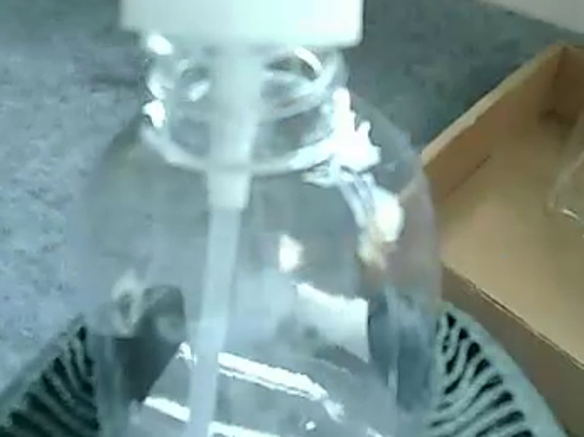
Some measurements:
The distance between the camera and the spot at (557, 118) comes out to 38.1 centimetres.
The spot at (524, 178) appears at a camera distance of 35.4 centimetres.
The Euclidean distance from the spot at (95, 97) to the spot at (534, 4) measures 25.8 centimetres.
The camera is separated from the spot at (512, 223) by 33.5 centimetres.
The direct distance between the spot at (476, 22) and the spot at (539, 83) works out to 9.9 centimetres.
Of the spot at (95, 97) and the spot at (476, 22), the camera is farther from the spot at (476, 22).
